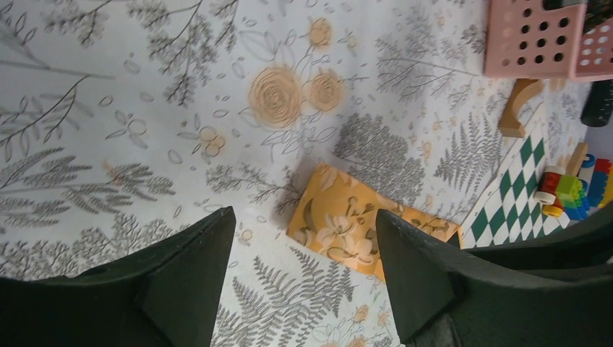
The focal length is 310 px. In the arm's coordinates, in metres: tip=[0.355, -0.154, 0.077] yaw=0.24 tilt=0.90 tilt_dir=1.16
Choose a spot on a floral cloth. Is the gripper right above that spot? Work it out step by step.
Floral cloth: at (332, 228)
Spot straight below the gripper: (243, 189)
Error right in the image ≈ 0.041 m
Error up in the image ≈ -0.023 m
Image right, in the arm's axes = (cos(yaw), sin(yaw)) = (cos(0.24), sin(0.24)) = (0.971, 0.238)
Image up, in the arm's axes = (-sin(yaw), cos(yaw)) = (-0.238, 0.971)
Move = error right * image right + error up * image up = 0.041 * (0.971, 0.238) + (-0.023) * (-0.238, 0.971) = (0.045, -0.013) m
Goal = tip + move = (0.355, -0.154) + (0.045, -0.013) = (0.400, -0.167) m
Distance to move = sqrt(0.045^2 + (-0.013)^2) = 0.047 m
Lined up (within 0.02 m)? 0.047 >= 0.02, so no
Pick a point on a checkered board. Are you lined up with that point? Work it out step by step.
Checkered board: at (507, 220)
Spot straight below the gripper: (243, 189)
Error right in the image ≈ 0.429 m
Error up in the image ≈ -0.110 m
Image right, in the arm's axes = (cos(yaw), sin(yaw)) = (cos(0.24), sin(0.24)) = (0.971, 0.238)
Image up, in the arm's axes = (-sin(yaw), cos(yaw)) = (-0.238, 0.971)
Move = error right * image right + error up * image up = 0.429 * (0.971, 0.238) + (-0.110) * (-0.238, 0.971) = (0.443, -0.005) m
Goal = tip + move = (0.355, -0.154) + (0.443, -0.005) = (0.798, -0.159) m
Distance to move = sqrt(0.443^2 + (-0.005)^2) = 0.443 m
Lined up (within 0.02 m)? 0.443 >= 0.02, so no
